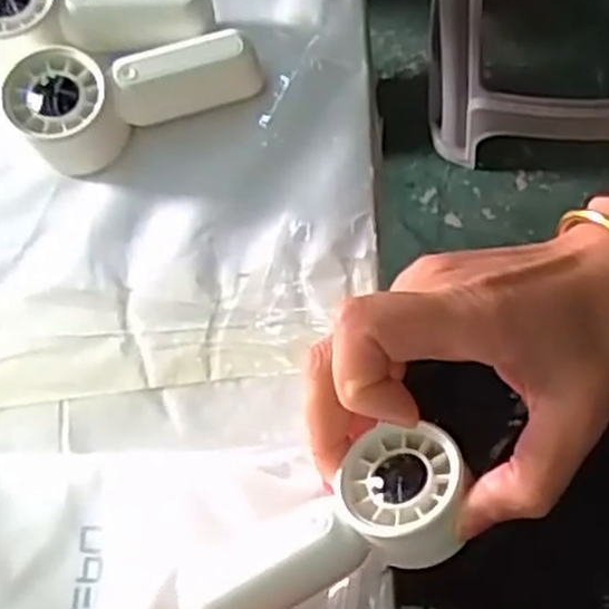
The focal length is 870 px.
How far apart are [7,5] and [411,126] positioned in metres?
0.872

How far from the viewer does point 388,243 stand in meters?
1.187

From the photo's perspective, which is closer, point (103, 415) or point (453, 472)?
point (453, 472)

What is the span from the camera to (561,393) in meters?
0.292

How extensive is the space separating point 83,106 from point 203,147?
2.08 inches

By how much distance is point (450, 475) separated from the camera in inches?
11.83

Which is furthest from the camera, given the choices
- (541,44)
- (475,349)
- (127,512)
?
(541,44)

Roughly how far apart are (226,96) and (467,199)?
2.665 ft

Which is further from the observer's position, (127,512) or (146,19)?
(146,19)

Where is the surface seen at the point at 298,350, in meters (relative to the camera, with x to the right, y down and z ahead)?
(-0.002, 0.021, 0.383)

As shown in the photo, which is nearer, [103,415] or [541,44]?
[103,415]

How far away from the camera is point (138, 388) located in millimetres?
387

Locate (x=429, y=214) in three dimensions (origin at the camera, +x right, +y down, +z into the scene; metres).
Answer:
(0.175, -0.123, 1.198)

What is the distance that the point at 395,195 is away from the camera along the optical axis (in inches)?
47.64

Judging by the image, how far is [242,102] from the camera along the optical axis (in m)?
0.426

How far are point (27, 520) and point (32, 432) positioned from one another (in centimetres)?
3.7

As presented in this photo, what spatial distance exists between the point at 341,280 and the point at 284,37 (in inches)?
4.83

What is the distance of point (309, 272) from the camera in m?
0.393

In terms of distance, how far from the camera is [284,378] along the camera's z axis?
37.9cm

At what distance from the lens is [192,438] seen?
0.375 metres

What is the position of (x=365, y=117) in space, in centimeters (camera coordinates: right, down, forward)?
(3.0, -8.8, 41.9)

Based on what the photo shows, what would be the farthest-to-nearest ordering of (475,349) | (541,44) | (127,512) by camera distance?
(541,44)
(127,512)
(475,349)

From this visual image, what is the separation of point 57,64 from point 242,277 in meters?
0.124
